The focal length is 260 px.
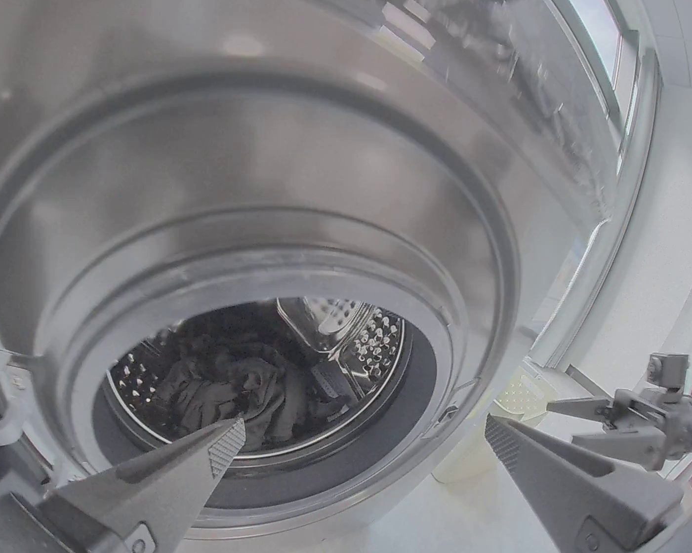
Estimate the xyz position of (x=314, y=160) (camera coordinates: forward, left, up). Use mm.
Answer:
(94, 12, 44)

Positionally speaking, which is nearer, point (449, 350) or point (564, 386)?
point (449, 350)

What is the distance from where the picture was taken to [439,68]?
8.4 cm

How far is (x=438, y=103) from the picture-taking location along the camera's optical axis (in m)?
0.09

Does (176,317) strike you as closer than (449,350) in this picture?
Yes

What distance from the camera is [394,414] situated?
0.870ft

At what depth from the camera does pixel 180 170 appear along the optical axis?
77mm

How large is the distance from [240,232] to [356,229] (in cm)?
5.0

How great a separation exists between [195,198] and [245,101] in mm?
38

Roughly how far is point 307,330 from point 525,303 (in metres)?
0.40

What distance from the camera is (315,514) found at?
0.867ft

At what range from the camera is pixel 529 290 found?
195 mm

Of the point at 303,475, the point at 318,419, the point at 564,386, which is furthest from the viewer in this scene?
the point at 564,386

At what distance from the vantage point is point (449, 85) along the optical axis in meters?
0.09

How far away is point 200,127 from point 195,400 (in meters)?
0.37

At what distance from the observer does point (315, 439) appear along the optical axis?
1.018 ft

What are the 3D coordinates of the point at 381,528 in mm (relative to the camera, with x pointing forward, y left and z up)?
(442, -78, -597)

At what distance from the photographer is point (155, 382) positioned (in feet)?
1.12

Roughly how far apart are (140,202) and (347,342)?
1.657ft

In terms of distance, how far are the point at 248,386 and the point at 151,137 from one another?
33.3cm

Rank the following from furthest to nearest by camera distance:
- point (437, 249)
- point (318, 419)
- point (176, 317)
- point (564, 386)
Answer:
point (564, 386), point (318, 419), point (437, 249), point (176, 317)

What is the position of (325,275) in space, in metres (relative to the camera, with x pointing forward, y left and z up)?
(0.117, 0.009, 0.001)

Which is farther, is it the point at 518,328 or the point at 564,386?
the point at 564,386
